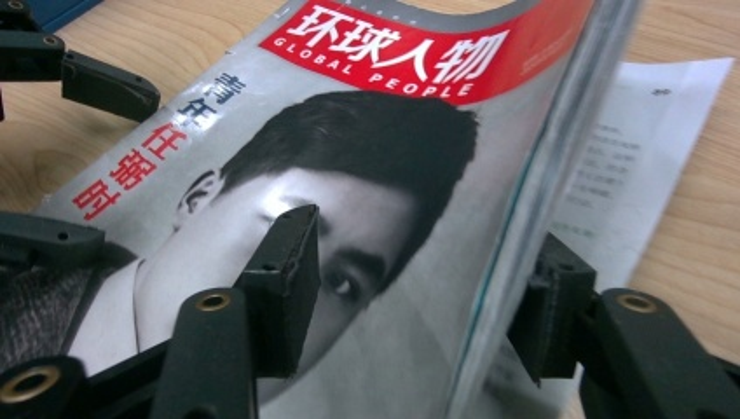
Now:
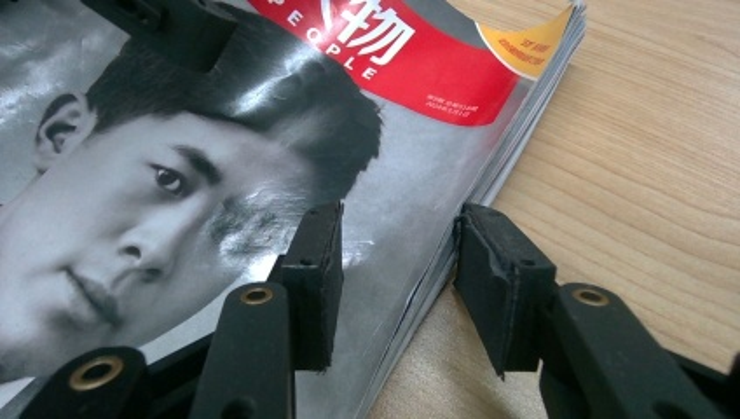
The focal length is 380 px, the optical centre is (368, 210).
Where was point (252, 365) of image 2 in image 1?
on the gripper
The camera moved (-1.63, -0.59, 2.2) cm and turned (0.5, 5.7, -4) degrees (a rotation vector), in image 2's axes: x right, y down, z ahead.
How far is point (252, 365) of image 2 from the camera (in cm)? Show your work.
Same point in image 1: it moves with the camera, so can't triangulate
Depth ≈ 5.2 cm
